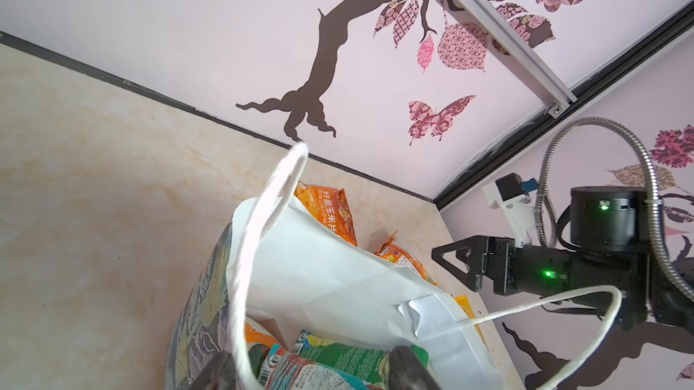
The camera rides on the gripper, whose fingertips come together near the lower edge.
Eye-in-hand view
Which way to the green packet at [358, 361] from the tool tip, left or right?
It's right for the green packet at [358, 361].
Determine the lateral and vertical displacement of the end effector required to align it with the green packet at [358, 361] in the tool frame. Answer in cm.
You'd move 4.6 centimeters to the right and 16.7 centimeters down.
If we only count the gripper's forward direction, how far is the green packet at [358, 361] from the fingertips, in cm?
Roughly 12.5 centimeters.
